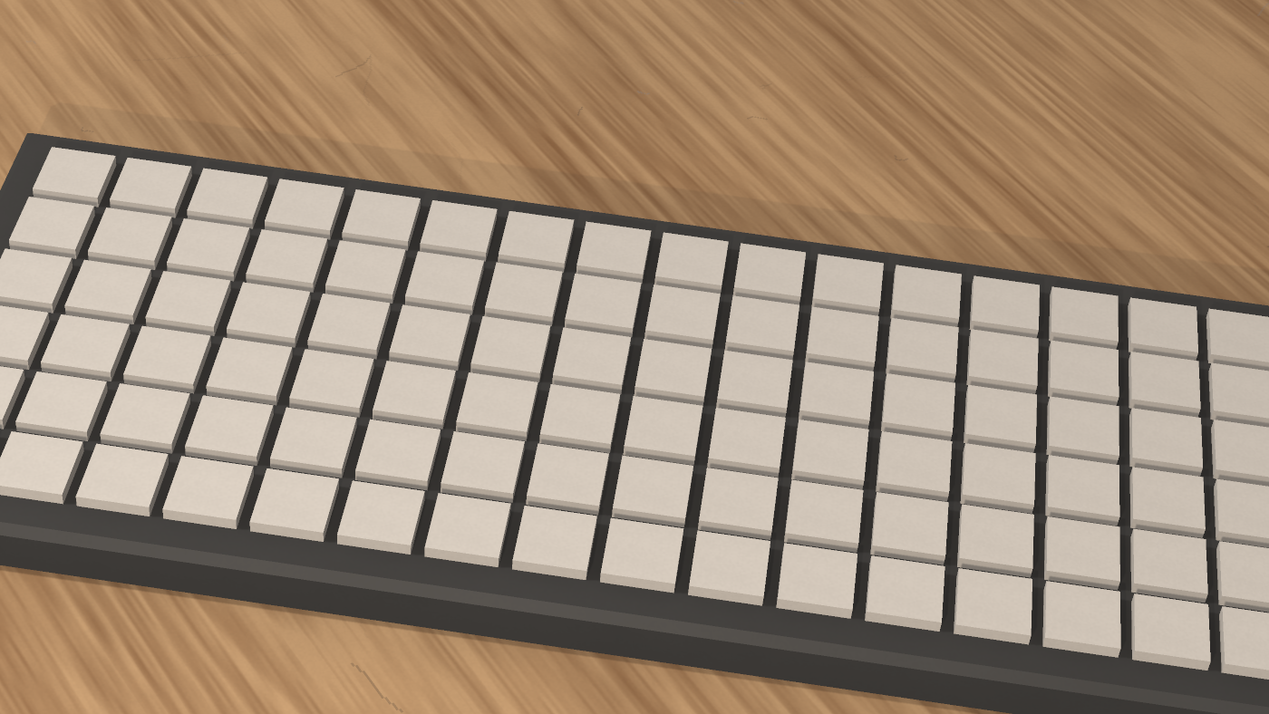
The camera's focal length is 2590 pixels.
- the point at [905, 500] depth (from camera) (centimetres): 57.3
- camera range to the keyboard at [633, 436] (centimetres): 58.1
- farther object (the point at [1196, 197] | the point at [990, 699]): point at [1196, 197]
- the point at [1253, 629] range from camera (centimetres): 55.4
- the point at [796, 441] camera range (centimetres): 58.4
